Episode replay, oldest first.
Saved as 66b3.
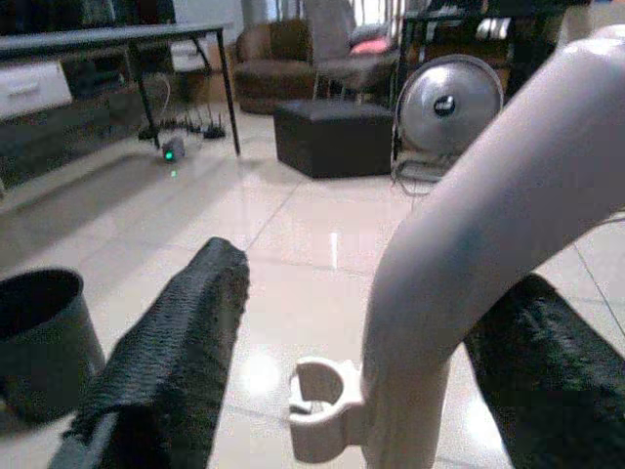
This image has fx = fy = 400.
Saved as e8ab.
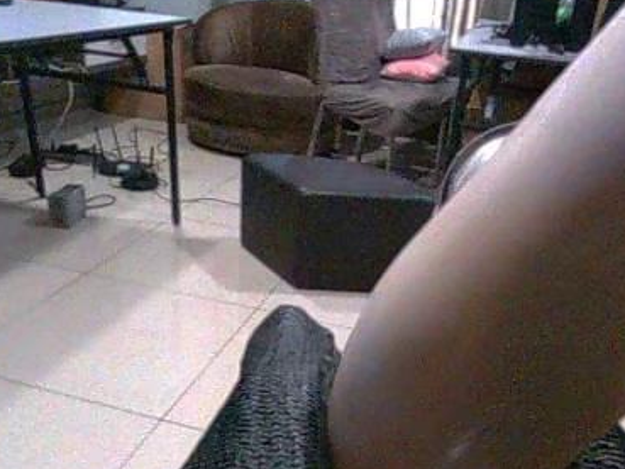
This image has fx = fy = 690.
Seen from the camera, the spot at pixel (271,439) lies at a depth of 0.059 m.
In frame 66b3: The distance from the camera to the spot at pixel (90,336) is 0.923 m.
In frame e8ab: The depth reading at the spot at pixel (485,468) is 0.058 m.
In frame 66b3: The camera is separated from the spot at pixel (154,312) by 0.072 m.
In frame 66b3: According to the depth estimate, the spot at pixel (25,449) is 0.885 m from the camera.
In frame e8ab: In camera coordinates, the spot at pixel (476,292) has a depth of 0.055 m.
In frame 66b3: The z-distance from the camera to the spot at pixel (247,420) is 0.849 m.
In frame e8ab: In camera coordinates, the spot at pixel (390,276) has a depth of 0.063 m.
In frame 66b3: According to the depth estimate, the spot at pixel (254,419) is 0.850 m from the camera.
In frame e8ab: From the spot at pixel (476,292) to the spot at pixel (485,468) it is 0.016 m.
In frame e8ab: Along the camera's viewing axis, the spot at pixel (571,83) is 0.060 m out.
